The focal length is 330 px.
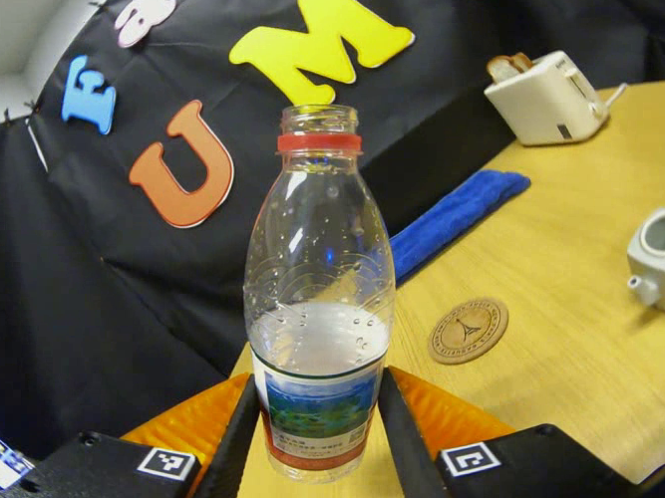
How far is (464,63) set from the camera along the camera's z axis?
538 millimetres

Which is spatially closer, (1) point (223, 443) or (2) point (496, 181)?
(1) point (223, 443)

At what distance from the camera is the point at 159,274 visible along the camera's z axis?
2.497 ft

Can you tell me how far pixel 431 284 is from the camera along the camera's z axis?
0.426 meters

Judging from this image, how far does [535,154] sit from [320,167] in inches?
23.83

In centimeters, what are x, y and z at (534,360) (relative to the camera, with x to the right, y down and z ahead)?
(16.3, 10.1, 20.3)

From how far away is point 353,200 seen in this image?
0.103 metres

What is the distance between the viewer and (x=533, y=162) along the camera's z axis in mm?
497

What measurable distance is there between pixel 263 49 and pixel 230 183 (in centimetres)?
35.7

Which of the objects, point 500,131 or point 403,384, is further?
point 500,131

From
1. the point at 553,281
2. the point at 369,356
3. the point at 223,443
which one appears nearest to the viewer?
the point at 223,443

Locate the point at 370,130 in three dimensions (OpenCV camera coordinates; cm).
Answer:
(7.7, -26.8, 59.4)

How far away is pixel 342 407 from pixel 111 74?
42.01 inches

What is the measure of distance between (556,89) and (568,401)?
1.621ft

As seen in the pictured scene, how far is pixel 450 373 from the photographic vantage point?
262 mm

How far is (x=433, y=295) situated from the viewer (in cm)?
39.8

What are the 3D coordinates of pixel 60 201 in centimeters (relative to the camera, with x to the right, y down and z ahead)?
(-85.2, -16.6, 71.7)

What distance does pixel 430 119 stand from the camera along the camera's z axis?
0.579 metres

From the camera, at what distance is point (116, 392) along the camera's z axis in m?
0.592

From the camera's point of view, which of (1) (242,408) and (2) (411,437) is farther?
(1) (242,408)

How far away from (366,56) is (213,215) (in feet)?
1.726

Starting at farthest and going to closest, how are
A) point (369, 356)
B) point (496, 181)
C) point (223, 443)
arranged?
point (496, 181) → point (369, 356) → point (223, 443)

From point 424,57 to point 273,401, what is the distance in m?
0.705
